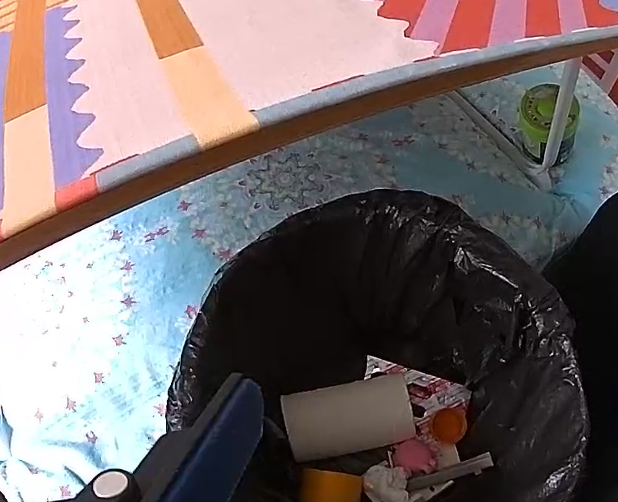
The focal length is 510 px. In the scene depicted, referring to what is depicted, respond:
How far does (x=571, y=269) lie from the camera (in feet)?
1.425

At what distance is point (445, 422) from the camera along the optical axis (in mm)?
385

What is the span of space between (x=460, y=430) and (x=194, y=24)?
13.90 inches

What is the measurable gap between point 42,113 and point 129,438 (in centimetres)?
29.1

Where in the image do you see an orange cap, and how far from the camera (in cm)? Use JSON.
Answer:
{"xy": [451, 426], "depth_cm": 38.3}

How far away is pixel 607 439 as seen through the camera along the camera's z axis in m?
0.266

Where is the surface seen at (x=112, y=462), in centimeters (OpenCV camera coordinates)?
(-18.2, 17.9, 39.2)

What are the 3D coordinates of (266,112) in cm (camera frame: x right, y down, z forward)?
(-2.0, -5.8, 20.9)

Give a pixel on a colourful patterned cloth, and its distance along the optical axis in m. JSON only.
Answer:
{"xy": [200, 14], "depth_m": 0.269}

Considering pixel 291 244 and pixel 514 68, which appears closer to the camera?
pixel 514 68

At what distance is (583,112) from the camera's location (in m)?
0.604

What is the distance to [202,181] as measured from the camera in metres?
0.541

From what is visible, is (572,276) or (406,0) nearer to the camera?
(406,0)

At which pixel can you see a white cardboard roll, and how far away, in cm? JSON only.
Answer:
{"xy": [346, 414], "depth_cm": 37.1}

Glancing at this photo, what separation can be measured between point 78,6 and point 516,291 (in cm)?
34.3

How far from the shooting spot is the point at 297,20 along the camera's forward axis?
0.261 m

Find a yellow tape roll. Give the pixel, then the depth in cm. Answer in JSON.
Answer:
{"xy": [329, 495], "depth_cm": 33.4}

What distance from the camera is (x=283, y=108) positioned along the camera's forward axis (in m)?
0.210

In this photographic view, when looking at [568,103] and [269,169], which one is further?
[269,169]

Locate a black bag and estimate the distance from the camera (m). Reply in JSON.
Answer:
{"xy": [513, 310], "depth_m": 0.290}

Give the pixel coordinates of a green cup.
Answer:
(547,121)

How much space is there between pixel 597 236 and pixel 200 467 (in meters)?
0.442

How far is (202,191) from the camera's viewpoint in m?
0.533
